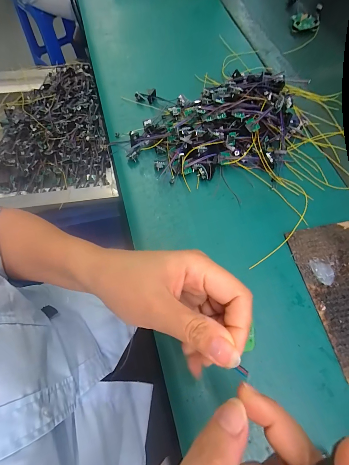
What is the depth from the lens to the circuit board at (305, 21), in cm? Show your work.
Edge pixels: (291, 22), (319, 22)
True span across the view ≈ 6.1 cm
Apparent span = 319 − 291 = 28 px
Focal length ≈ 240 px
Depth = focal length × true span ÷ apparent span = 240 × 6.1 ÷ 28 = 52.3 cm
